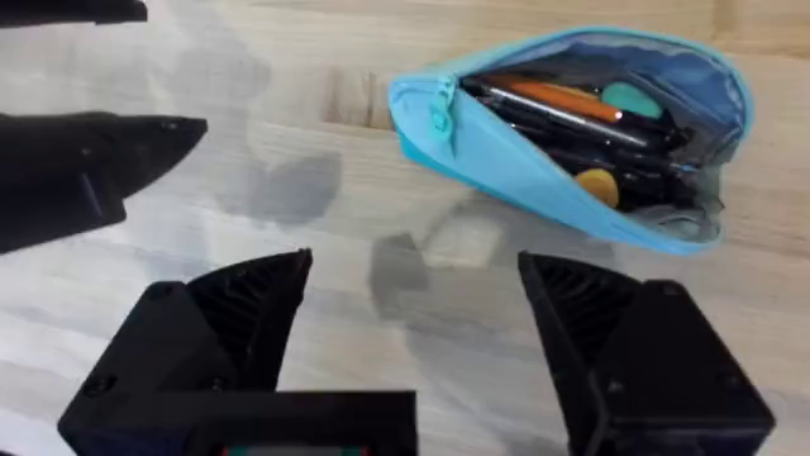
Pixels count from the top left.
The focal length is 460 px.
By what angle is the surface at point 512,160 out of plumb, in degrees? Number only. 24
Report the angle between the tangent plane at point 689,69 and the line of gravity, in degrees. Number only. 5
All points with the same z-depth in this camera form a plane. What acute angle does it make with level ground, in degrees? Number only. 12
